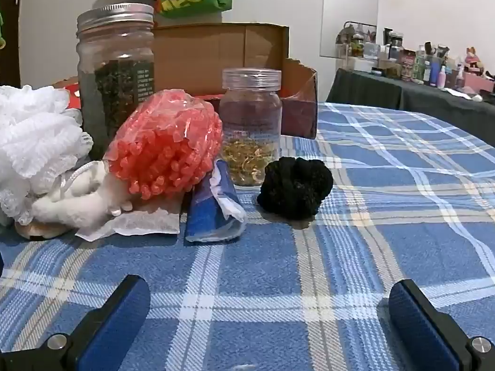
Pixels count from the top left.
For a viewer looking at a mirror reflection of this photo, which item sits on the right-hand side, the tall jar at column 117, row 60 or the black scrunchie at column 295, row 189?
The tall jar

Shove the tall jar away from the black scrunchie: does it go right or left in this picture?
Left

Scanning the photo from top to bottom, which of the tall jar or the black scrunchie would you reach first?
The tall jar

